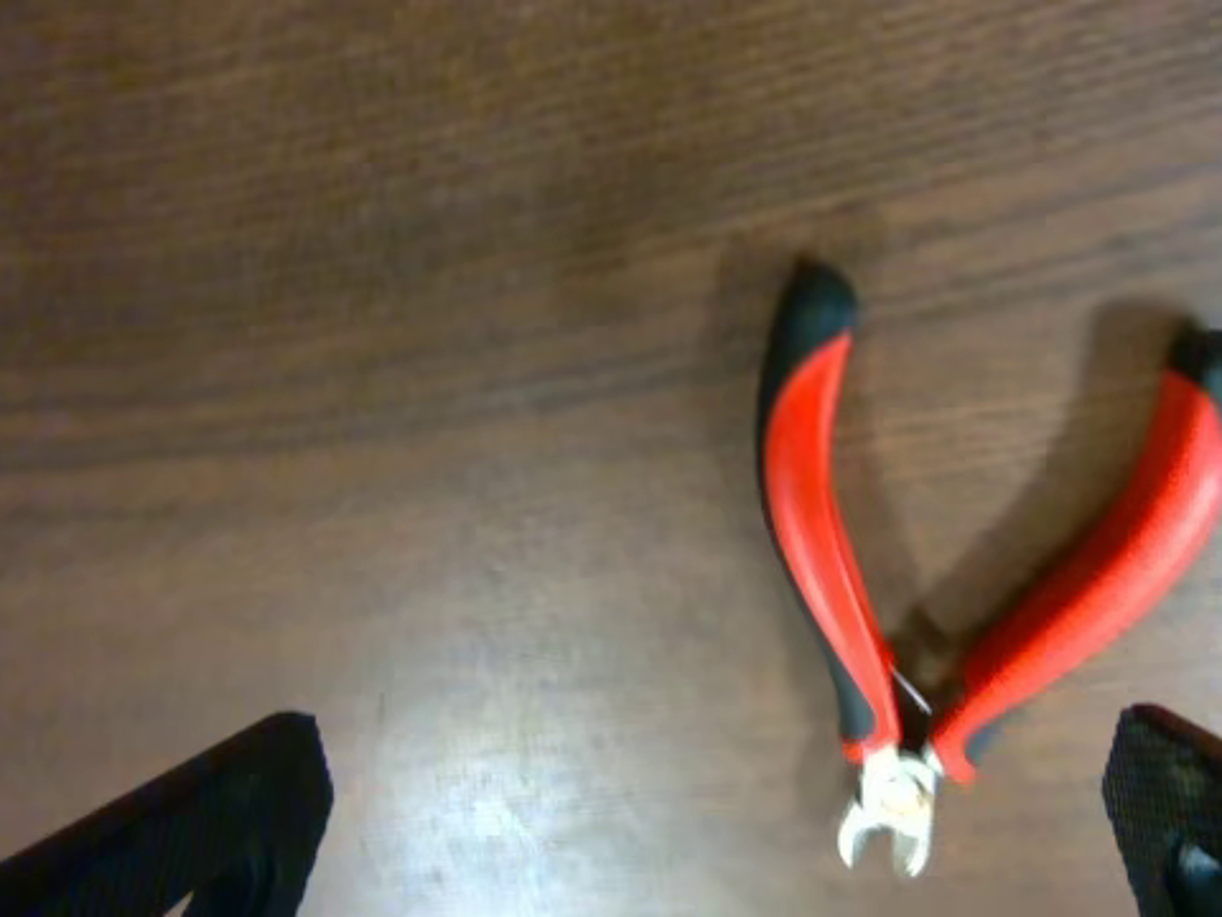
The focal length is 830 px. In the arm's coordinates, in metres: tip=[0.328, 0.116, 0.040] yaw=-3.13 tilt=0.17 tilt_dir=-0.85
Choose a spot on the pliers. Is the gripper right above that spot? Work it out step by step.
Pliers: pixel (1095, 594)
Where the gripper would land: (754, 565)
Offset right in the image ≈ 0.053 m
Offset up in the image ≈ 0.002 m
Image right, in the arm's axes = (cos(yaw), sin(yaw)) = (cos(-3.13), sin(-3.13)) = (-1.000, -0.012)
Image up, in the arm's axes = (-sin(yaw), cos(yaw)) = (0.012, -1.000)
Move = offset right × image right + offset up × image up = 0.053 × (-1.000, -0.012) + 0.002 × (0.012, -1.000) = (-0.053, -0.003) m
Target = tip + move = (0.328, 0.116) + (-0.053, -0.003) = (0.275, 0.113) m
Distance to move = √((-0.053)² + (-0.003)²) = 0.053 m
Lined up (within 0.02 m)? 0.053 ≥ 0.02, so no
